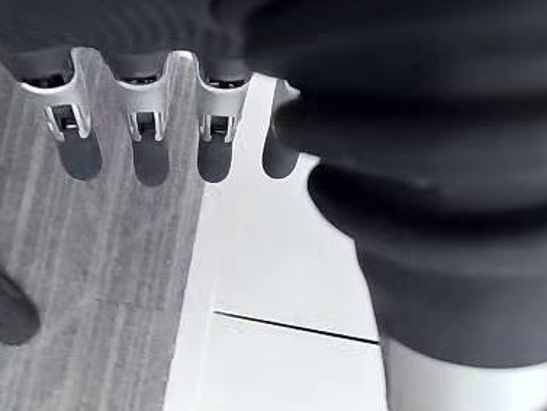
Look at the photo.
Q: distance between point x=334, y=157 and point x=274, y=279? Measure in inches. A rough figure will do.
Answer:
21in
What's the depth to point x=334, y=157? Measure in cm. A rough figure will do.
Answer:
6cm
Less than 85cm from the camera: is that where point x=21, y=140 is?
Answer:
yes
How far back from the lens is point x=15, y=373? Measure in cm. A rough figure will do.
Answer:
56cm
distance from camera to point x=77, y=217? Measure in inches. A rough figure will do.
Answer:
24in
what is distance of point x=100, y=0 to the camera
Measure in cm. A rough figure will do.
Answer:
7cm
